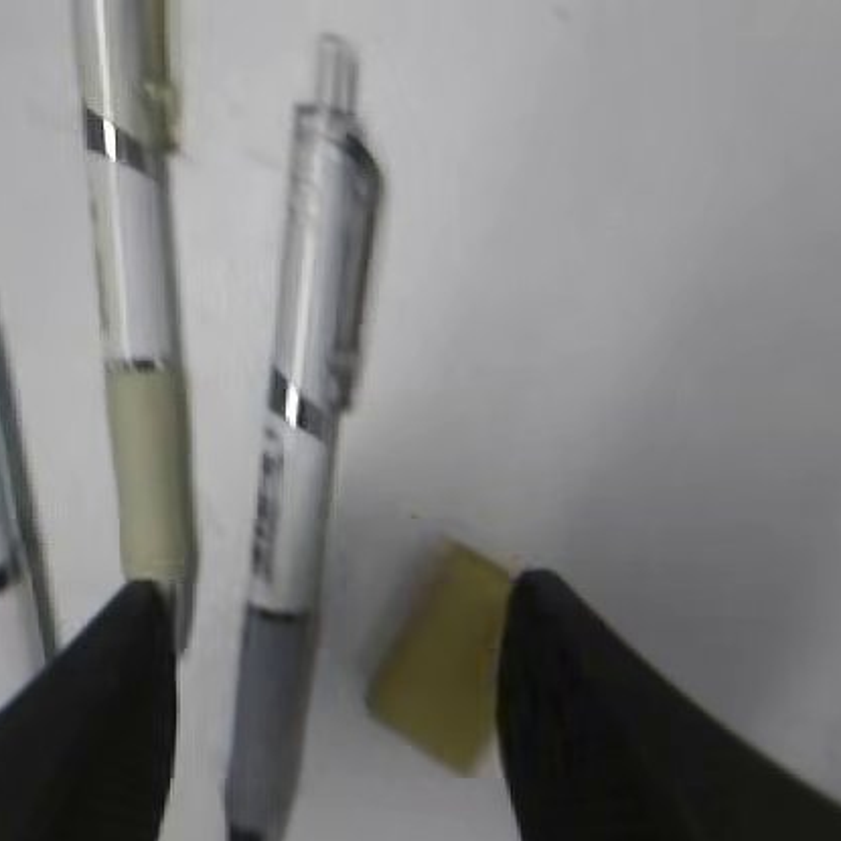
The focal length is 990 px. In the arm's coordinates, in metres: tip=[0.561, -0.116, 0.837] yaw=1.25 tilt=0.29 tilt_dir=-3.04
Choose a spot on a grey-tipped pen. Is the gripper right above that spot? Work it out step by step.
Grey-tipped pen: pixel (294, 465)
Spot straight below the gripper: (369, 552)
Offset right in the image ≈ -0.013 m
Offset up in the image ≈ 0.015 m
Image right, in the arm's axes = (cos(yaw), sin(yaw)) = (cos(1.25), sin(1.25)) = (0.315, 0.949)
Image up, in the arm's axes = (-sin(yaw), cos(yaw)) = (-0.949, 0.315)
Move = offset right × image right + offset up × image up = -0.013 × (0.315, 0.949) + 0.015 × (-0.949, 0.315) = (-0.018, -0.008) m
Goal = tip + move = (0.561, -0.116) + (-0.018, -0.008) = (0.543, -0.124) m
Distance to move = √((-0.018)² + (-0.008)²) = 0.01970 m
Lined up (within 0.02 m)? 0.01970 < 0.02, so yes
